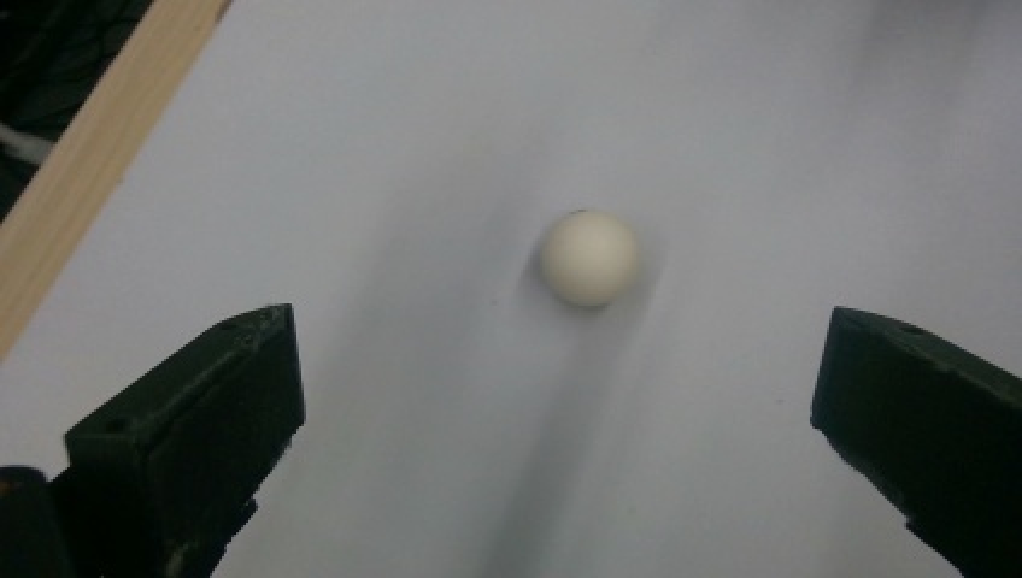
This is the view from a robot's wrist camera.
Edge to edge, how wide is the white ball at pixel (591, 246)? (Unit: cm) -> Something like 3.9 centimetres.
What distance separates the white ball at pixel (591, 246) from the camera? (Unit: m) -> 0.206 metres, roughly.
